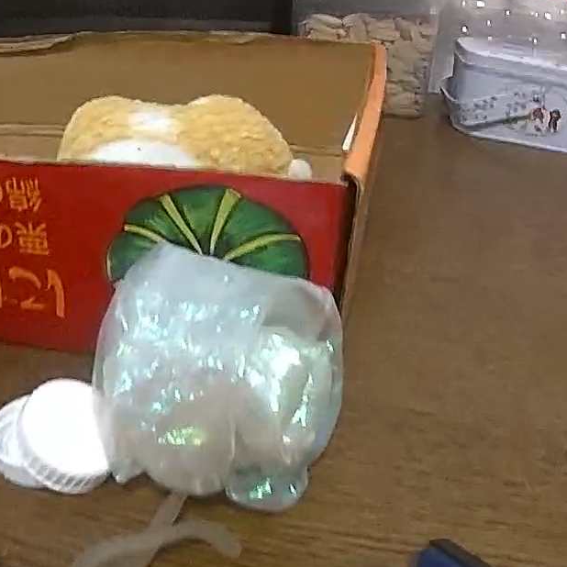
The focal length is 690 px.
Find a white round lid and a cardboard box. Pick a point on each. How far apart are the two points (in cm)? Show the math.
White round lid: at (59, 435), depth ≈ 17.6 cm
Cardboard box: at (13, 240), depth ≈ 20.3 cm
Difference in the image plane ≈ 6.2 cm
Depth difference = 20.3 − 17.6 = 2.7 cm
Straight-line distance = √(difference in the image plane² + depth difference²) = √(6.2² + 2.7²) = 6.8 cm
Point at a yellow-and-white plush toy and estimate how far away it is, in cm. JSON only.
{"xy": [221, 132], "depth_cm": 27.3}
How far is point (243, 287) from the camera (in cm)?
15.3
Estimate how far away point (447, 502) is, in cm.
17.8
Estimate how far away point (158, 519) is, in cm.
16.8
